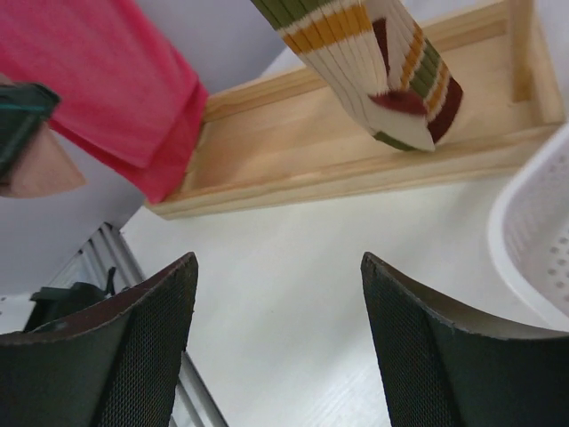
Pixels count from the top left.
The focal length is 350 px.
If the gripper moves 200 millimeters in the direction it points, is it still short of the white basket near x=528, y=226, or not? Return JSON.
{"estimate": false}

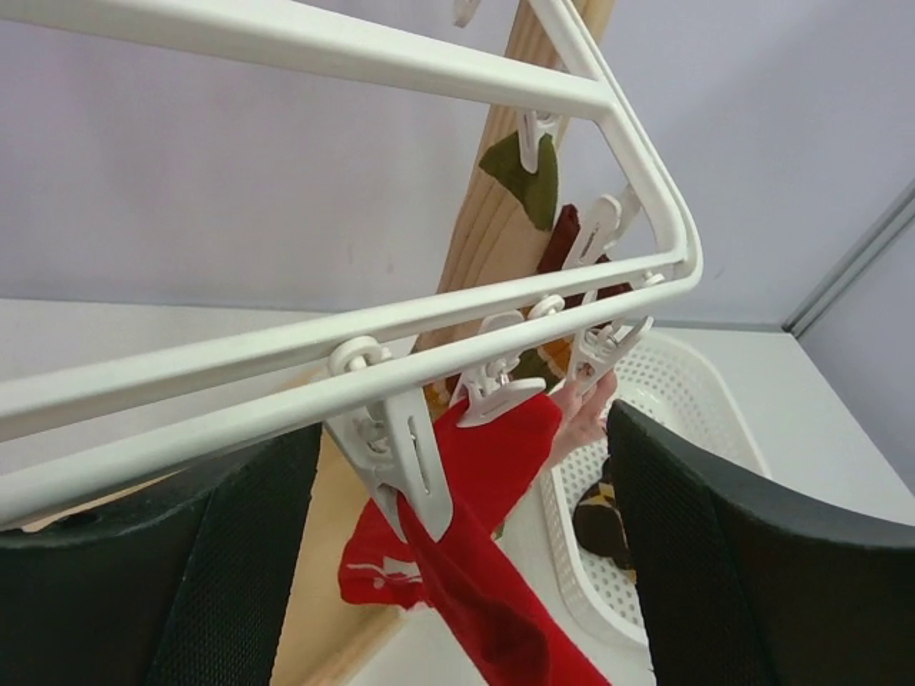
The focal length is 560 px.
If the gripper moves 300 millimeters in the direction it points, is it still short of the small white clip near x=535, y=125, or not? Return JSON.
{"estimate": false}

